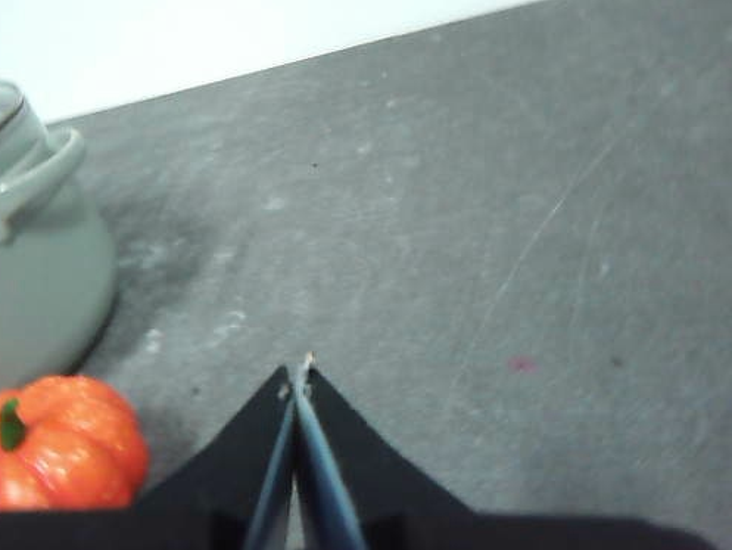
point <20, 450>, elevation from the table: 5 cm
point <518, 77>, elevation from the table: 0 cm
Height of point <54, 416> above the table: 5 cm
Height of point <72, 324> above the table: 4 cm
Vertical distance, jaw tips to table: 13 cm
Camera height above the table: 22 cm
